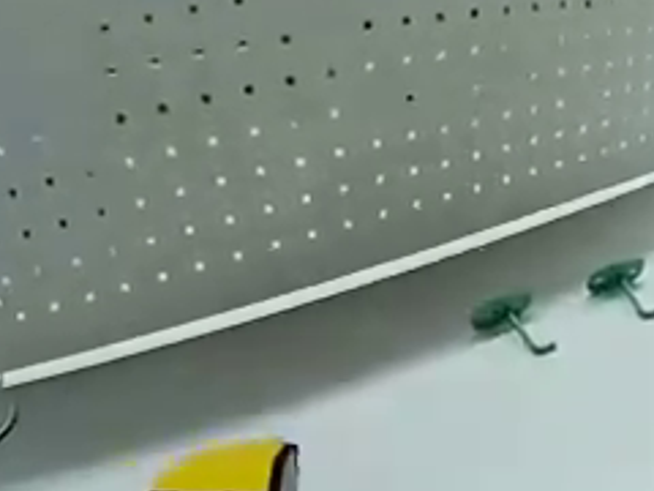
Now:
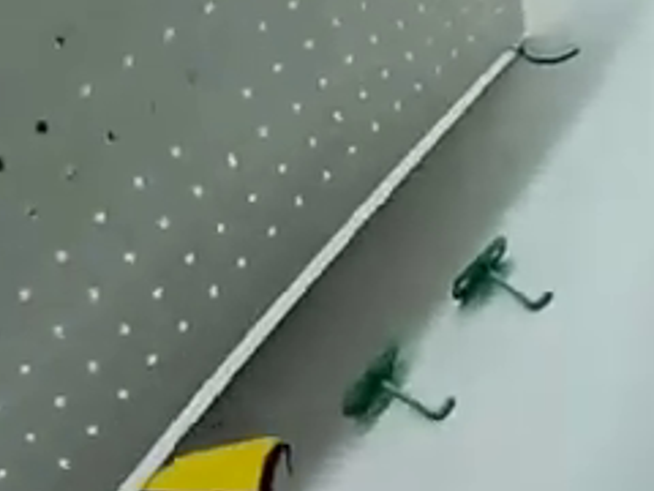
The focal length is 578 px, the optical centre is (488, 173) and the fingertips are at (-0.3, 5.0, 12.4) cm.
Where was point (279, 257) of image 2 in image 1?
[473, 210]
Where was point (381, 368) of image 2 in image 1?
[513, 305]
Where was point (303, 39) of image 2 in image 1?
[558, 66]
